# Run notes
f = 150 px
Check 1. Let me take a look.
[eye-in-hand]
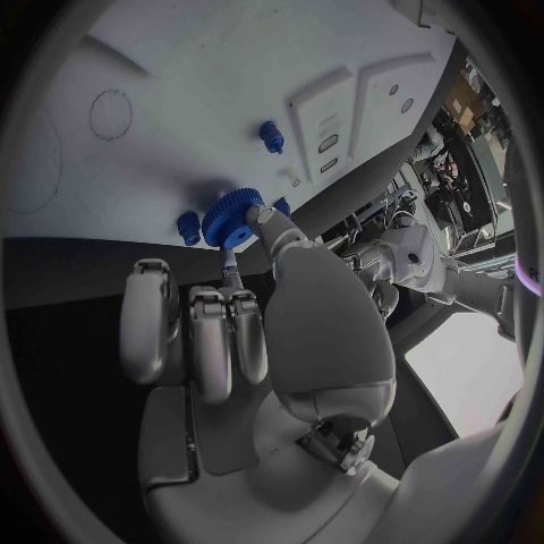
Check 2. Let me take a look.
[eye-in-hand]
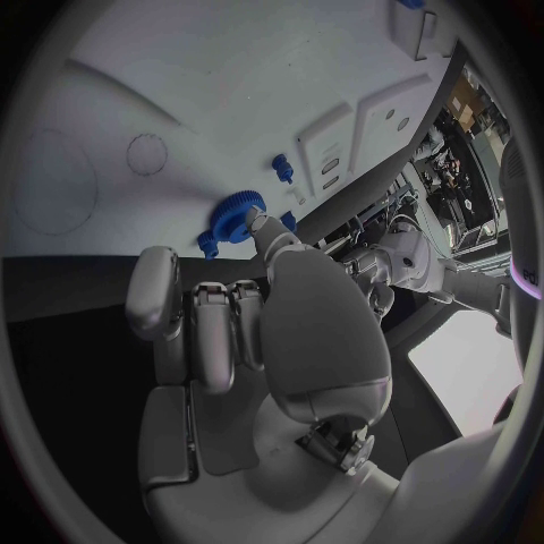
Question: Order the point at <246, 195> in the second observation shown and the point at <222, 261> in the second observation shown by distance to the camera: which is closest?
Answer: The point at <246, 195> in the second observation shown.

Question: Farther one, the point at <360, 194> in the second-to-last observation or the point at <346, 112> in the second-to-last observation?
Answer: The point at <360, 194> in the second-to-last observation.

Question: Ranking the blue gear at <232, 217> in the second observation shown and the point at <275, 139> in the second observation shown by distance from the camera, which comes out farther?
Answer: The blue gear at <232, 217> in the second observation shown.

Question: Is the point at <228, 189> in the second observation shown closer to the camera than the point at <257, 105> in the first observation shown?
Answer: No.

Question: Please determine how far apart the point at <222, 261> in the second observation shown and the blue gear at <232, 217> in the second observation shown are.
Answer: Approximately 13.4 centimetres.

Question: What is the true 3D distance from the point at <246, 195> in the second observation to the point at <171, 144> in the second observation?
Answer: Approximately 7.7 centimetres.

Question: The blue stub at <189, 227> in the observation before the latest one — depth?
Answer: Approximately 12.6 centimetres.

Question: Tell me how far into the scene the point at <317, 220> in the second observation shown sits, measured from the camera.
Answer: Approximately 35.8 centimetres.

